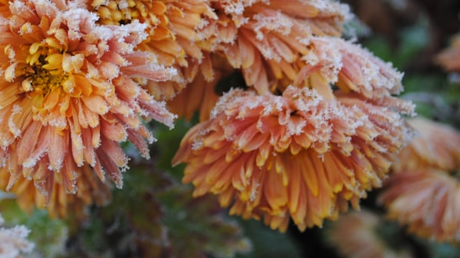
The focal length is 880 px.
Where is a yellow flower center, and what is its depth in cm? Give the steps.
Location: (46, 78)
Opposite edges: (45, 39), (47, 114)
Span in the image = √((47 - 45)² + (114 - 39)²) = 75 px
Actual span ≈ 1.7 cm
Distance from the camera = focal length × actual span / span in the image = 880 × 1.7 / 75 = 19.9 cm
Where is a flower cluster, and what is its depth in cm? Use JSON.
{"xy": [138, 55], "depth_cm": 20.1}
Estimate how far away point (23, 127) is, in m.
0.203
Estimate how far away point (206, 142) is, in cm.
21.8
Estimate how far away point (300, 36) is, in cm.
22.8
